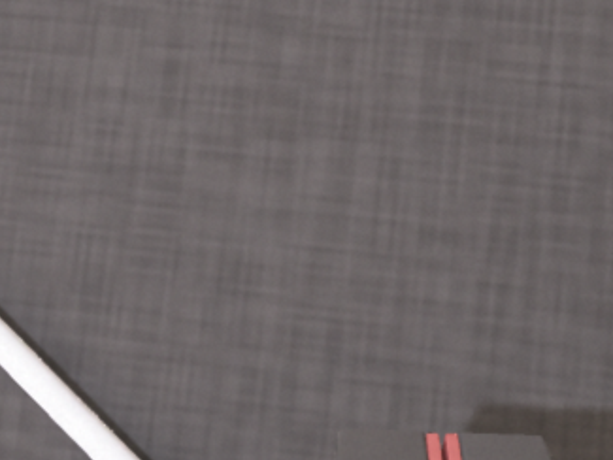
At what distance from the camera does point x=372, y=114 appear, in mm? It's about 159 mm away.
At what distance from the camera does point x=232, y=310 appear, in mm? It's about 156 mm away.
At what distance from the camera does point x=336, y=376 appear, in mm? It's about 155 mm away.
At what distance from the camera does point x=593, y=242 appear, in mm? It's about 156 mm away.
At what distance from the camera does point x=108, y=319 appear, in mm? It's about 156 mm away.
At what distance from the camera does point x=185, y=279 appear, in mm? It's about 157 mm away.
